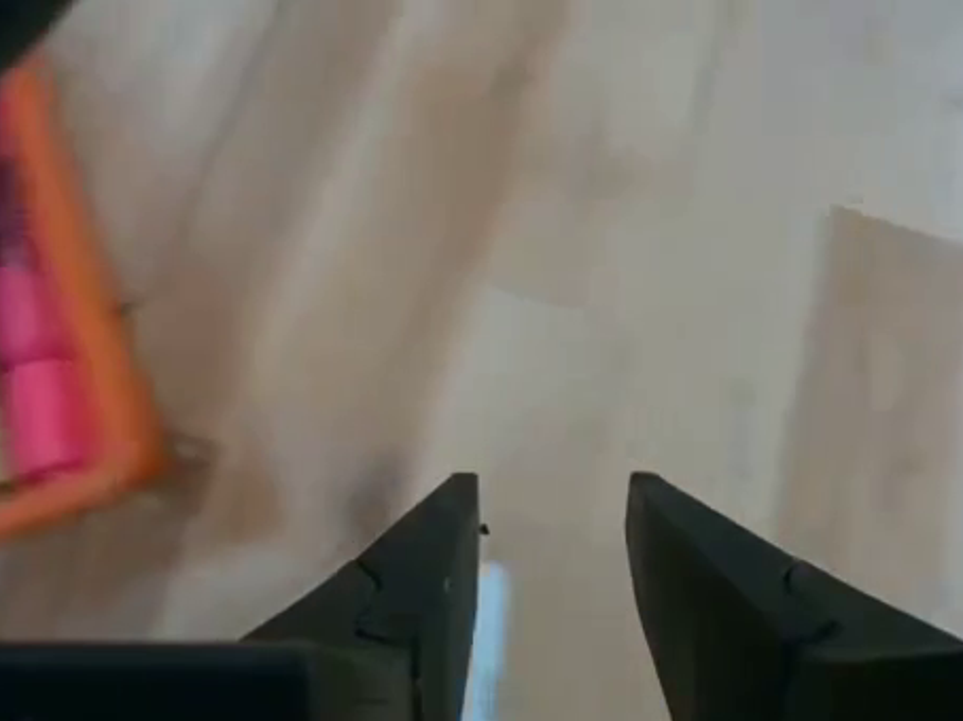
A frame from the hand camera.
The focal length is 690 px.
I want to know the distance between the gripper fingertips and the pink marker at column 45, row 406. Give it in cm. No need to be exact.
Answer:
roughly 11 centimeters
